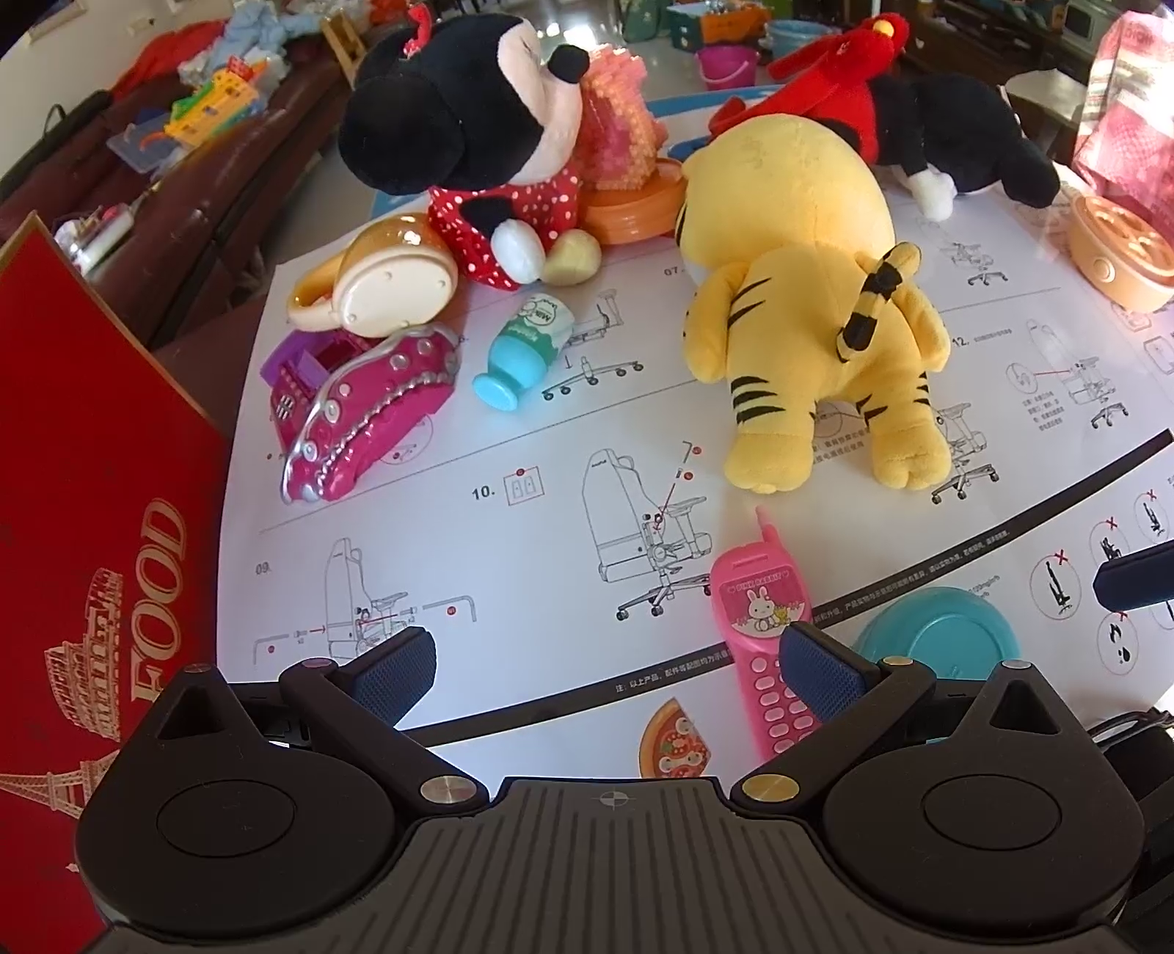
Operator: If the camera had to face away from the yellow tiger plush near (813, 319), which way would it rotate, right or left?
Options: right | left
Robot: left
Operator: Which sideways nudge to the small bottle near (532, 339) is the risky one with the yellow tiger plush near (813, 319) nearby, right or left from the camera's view?
Options: right | left
Robot: right
